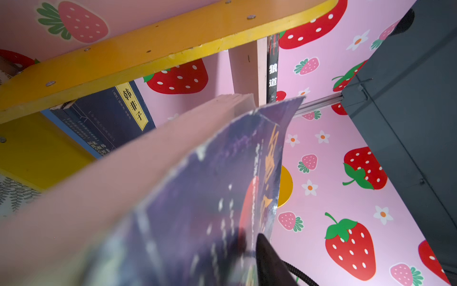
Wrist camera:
The yellow label at pixel column 124, row 88 is the target. How far do I shift sideways and vertically to align, in cm?
left by 16.5 cm and up by 5.3 cm
I need the approach-axis distance from the fingertips to the yellow label at pixel column 124, row 88. In cm, please.
23.3 cm
